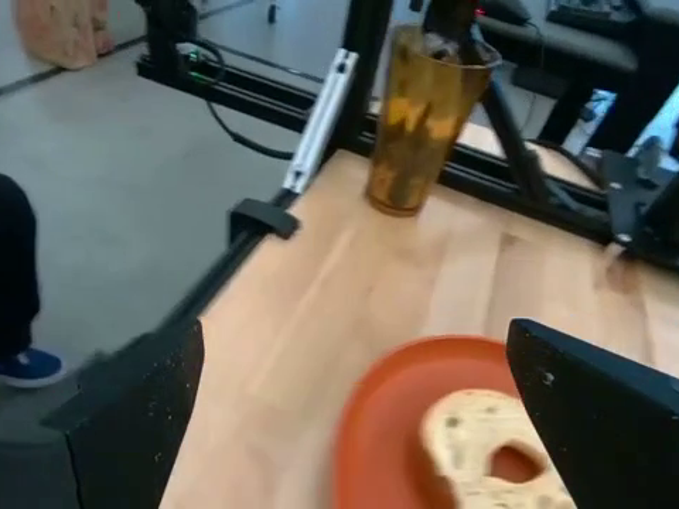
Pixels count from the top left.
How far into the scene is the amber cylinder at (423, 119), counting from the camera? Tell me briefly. The depth is 396mm.
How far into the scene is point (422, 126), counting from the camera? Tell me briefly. The depth is 400mm.
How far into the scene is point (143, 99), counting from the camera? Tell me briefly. The depth is 2273mm.
